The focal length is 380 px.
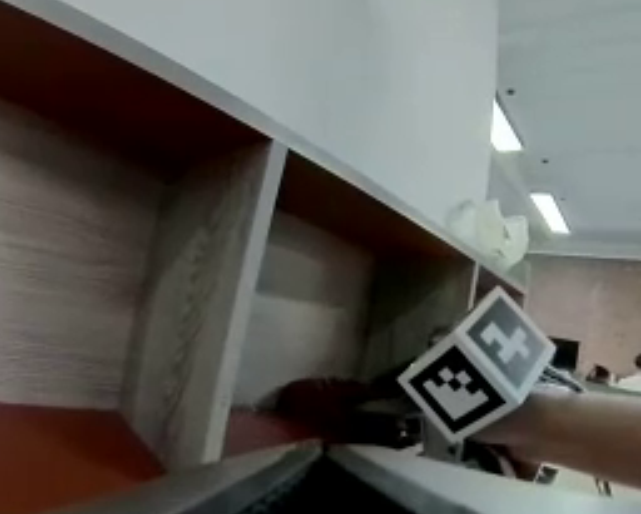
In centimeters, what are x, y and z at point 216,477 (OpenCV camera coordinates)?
(-2.6, 5.6, 8.6)

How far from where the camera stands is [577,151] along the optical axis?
2.831 meters

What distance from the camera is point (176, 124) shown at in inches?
7.99

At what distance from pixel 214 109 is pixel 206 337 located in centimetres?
12.3

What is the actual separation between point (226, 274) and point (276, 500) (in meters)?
0.136

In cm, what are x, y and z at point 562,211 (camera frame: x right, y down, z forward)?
(280.2, -52.6, 396.5)

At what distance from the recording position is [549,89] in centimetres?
225.3

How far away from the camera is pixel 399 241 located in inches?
15.89

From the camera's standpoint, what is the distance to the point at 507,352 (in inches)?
9.23

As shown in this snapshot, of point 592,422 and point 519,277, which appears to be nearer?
point 592,422

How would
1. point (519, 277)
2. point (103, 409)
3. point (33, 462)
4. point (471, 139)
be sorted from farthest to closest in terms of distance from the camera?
point (471, 139) → point (519, 277) → point (103, 409) → point (33, 462)

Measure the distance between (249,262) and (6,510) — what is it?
167 mm

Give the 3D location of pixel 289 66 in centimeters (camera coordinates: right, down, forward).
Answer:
(-3.2, -20.3, 37.7)

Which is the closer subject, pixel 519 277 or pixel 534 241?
pixel 519 277

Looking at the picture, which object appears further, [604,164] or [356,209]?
[604,164]

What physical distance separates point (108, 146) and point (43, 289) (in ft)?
0.376

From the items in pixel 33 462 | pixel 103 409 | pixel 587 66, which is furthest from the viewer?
pixel 587 66

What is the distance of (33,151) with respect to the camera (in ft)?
0.710

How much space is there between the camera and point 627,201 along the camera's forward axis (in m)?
3.293

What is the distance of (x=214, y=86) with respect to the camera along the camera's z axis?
175 millimetres

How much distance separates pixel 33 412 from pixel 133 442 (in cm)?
7.6

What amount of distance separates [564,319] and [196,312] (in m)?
5.518

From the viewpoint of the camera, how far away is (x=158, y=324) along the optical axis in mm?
246
